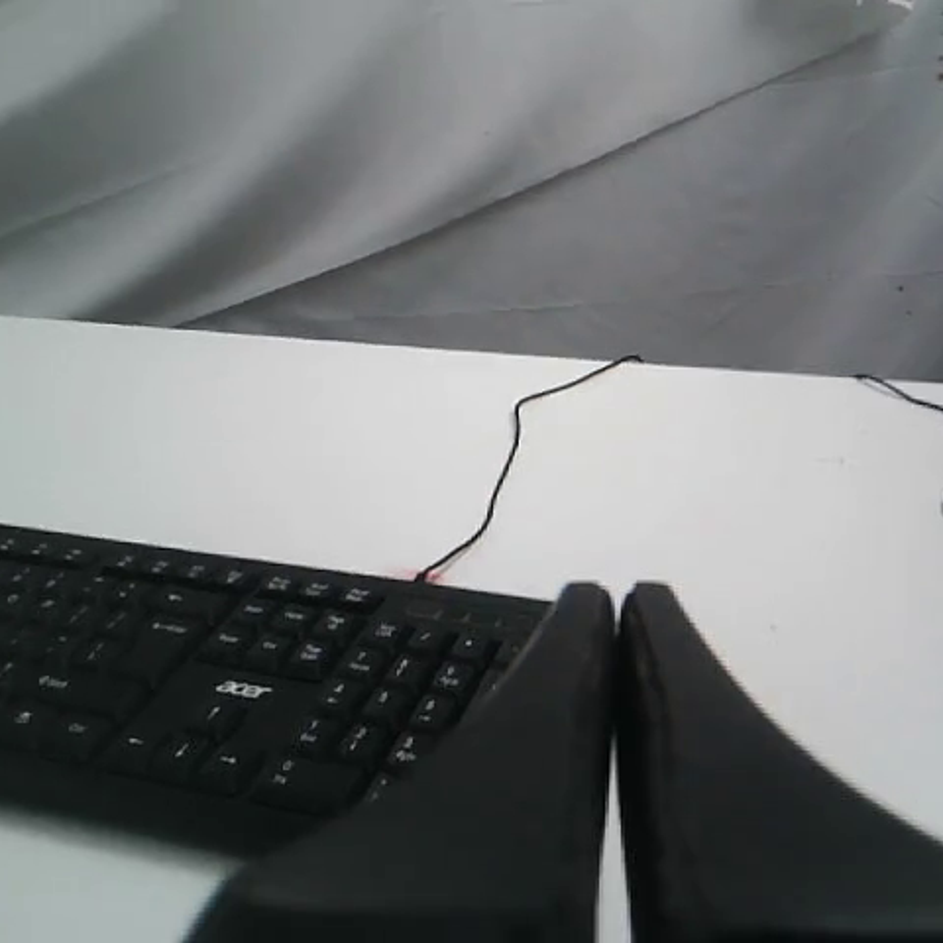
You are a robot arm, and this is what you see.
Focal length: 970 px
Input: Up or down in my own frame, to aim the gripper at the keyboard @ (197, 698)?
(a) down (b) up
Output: (a)
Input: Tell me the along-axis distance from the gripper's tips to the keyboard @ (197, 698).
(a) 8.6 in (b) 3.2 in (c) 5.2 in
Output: (a)
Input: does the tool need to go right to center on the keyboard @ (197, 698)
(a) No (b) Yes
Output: (a)
